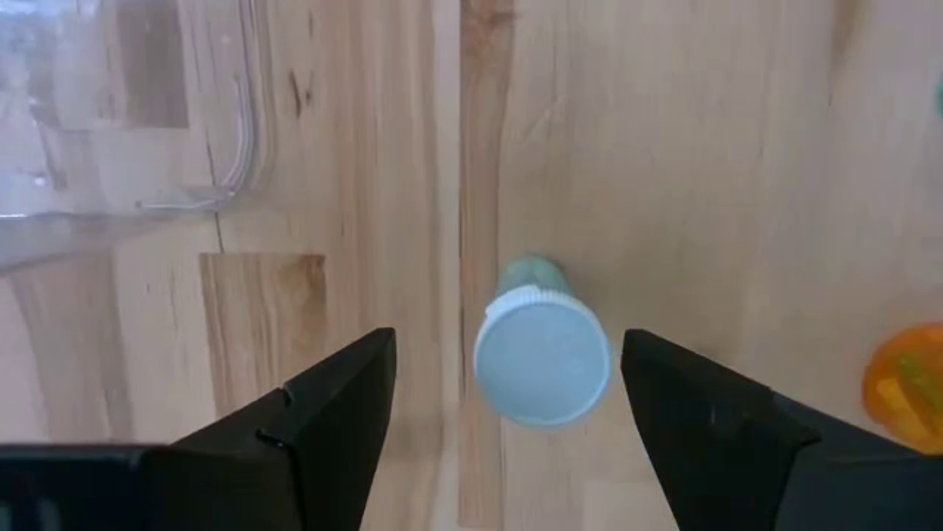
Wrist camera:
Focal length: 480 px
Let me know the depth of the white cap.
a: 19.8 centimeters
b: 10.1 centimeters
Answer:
b
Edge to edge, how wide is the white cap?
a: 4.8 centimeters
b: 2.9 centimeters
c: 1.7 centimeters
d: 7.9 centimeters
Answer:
b
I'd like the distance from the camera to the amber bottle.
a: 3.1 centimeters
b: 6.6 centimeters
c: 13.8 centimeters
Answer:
c
